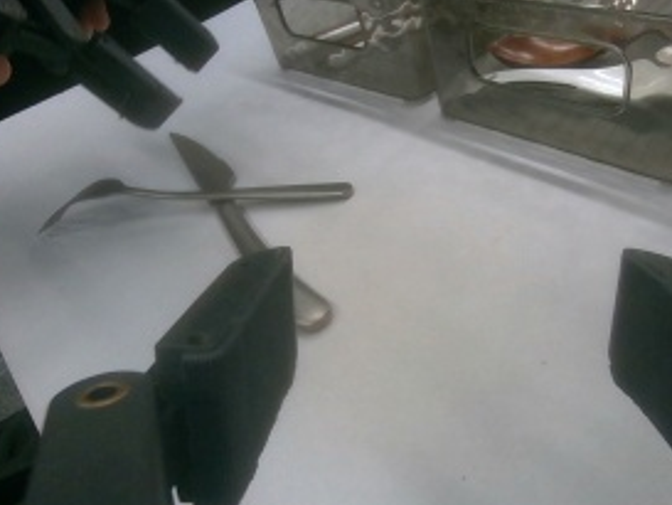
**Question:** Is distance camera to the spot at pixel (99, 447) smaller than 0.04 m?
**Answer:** No.

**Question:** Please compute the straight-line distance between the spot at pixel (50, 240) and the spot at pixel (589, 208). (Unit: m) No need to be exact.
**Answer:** 0.30

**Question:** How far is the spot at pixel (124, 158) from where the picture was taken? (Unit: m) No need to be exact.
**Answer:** 0.38

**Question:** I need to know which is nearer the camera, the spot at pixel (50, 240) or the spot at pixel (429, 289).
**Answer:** spot at pixel (429, 289)

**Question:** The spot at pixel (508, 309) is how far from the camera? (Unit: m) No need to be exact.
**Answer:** 0.21

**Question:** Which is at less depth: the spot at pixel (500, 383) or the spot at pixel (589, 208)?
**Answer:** spot at pixel (500, 383)

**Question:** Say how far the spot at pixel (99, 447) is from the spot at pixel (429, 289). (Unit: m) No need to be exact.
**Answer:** 0.18

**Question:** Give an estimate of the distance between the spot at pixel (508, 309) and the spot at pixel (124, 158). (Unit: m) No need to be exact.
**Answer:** 0.29

